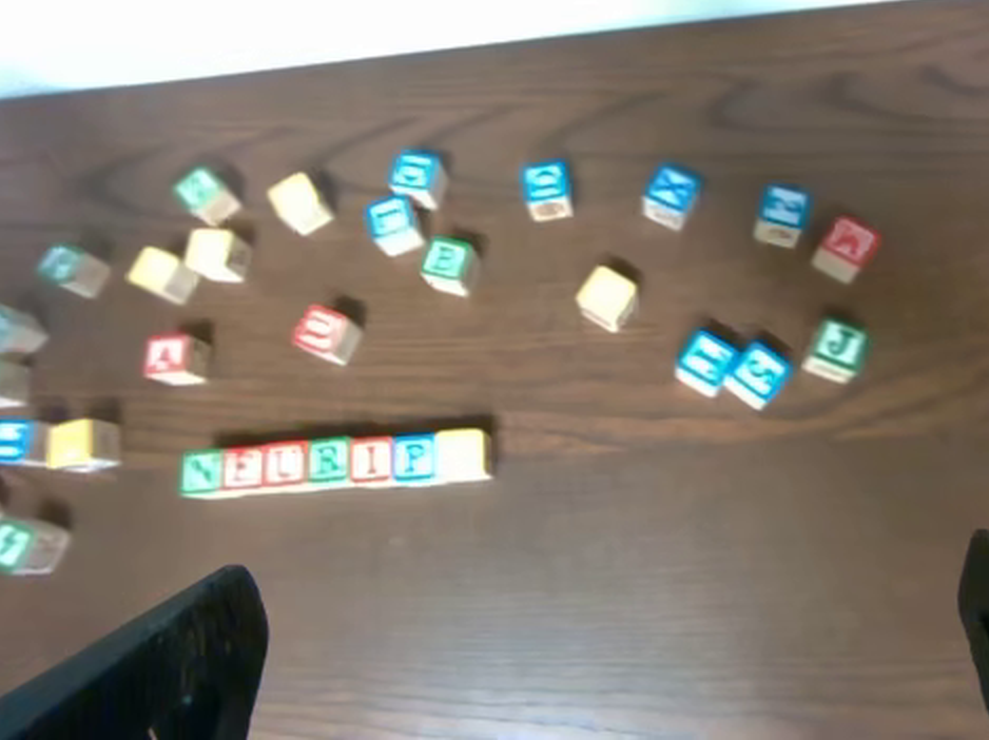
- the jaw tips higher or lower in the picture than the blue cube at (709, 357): lower
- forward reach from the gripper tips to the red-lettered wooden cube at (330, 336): 37.3 cm
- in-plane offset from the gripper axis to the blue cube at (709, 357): right: 7.5 cm, down: 11.6 cm
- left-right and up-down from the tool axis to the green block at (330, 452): left: 17.9 cm, down: 17.8 cm
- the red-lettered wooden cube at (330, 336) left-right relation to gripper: left
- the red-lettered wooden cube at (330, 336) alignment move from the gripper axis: left: 18.8 cm, down: 11.6 cm
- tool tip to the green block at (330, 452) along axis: 31.9 cm
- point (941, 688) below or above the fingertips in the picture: below
